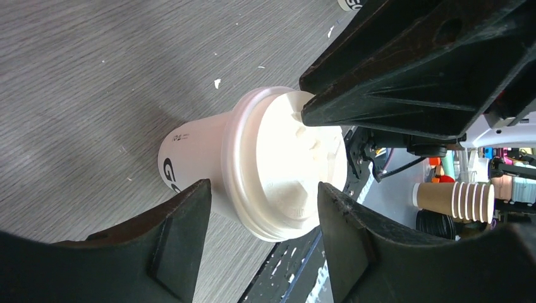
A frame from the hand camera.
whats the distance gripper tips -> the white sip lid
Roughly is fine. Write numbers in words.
Twenty-one millimetres
